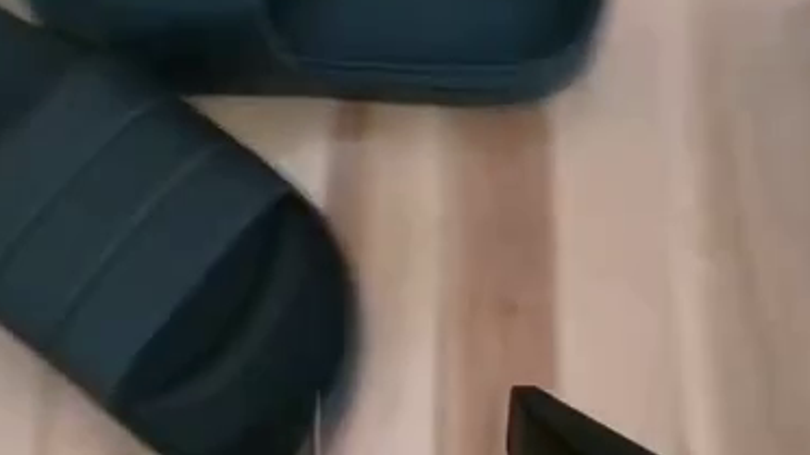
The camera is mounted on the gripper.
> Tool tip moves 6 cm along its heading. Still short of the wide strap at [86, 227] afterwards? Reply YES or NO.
YES
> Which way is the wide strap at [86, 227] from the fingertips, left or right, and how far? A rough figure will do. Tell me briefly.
9 cm left, more or less.
